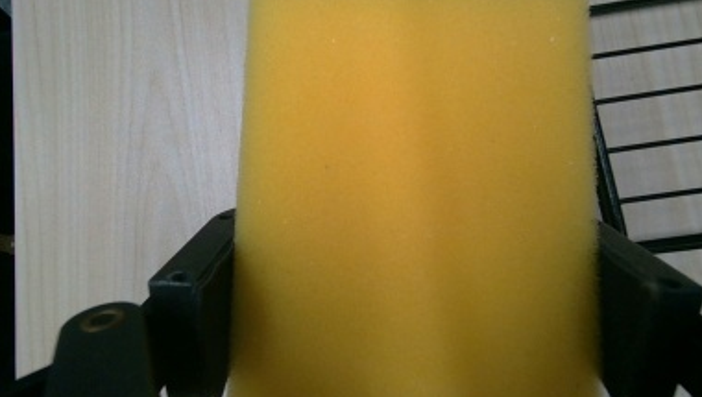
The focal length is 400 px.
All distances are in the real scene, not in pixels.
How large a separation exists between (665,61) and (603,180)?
61 mm

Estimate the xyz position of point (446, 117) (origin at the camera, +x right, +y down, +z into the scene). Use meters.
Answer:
(0.015, -0.013, 0.064)

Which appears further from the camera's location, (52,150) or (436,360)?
(52,150)

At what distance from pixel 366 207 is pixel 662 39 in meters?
0.189

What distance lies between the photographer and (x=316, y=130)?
0.065 meters

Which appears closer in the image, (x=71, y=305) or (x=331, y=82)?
(x=331, y=82)

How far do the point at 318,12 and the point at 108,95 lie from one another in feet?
0.552

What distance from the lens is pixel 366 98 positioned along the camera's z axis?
2.54 inches

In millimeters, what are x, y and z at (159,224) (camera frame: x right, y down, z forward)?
(-85, 12, 181)

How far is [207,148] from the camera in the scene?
184mm

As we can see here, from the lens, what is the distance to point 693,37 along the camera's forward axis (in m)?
0.172

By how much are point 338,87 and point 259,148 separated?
0.017 meters

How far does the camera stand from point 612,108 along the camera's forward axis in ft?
0.562

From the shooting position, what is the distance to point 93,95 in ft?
0.633

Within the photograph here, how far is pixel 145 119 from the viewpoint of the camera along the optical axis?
18.9 cm

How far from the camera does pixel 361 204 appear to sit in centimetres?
6.3

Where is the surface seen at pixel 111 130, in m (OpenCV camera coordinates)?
(-0.112, -0.032, 0.189)

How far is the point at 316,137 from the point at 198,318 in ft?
0.113

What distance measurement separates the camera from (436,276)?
63mm

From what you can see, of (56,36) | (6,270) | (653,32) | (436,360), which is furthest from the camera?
(6,270)

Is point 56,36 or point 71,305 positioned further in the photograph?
point 56,36

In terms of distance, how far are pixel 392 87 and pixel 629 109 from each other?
0.515ft

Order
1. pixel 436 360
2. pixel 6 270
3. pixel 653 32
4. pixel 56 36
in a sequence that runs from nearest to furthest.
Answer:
pixel 436 360 < pixel 653 32 < pixel 56 36 < pixel 6 270
